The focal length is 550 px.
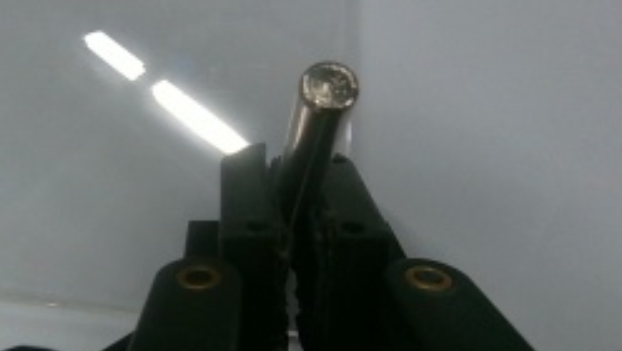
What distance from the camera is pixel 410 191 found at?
0.13m

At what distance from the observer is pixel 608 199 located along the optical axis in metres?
0.14

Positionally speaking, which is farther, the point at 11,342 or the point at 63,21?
the point at 63,21

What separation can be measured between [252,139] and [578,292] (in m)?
0.08

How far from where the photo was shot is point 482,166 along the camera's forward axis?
139 millimetres

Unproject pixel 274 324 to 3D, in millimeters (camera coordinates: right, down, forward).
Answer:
(-6, 22, 80)

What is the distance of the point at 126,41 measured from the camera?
14.2 centimetres

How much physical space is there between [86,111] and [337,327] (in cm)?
8.8

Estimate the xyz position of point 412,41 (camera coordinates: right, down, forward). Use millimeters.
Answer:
(27, -36, 152)

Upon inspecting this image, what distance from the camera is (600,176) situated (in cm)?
14.2

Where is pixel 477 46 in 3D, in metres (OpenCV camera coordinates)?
(0.044, -0.035, 0.154)

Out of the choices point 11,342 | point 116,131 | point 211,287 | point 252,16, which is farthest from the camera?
point 252,16

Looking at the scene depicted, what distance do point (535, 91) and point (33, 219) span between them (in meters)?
0.13

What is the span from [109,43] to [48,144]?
33mm

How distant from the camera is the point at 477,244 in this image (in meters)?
0.13

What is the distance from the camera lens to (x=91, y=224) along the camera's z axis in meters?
0.12

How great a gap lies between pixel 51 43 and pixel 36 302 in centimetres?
6.9

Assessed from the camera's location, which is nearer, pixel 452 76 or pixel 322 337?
pixel 322 337

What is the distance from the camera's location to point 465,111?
0.475 ft

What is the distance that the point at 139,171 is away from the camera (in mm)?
127

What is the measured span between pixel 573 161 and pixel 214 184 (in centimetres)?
8.7

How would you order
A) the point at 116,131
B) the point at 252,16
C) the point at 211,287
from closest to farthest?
the point at 211,287 → the point at 116,131 → the point at 252,16

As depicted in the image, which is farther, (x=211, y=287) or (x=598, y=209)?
(x=598, y=209)
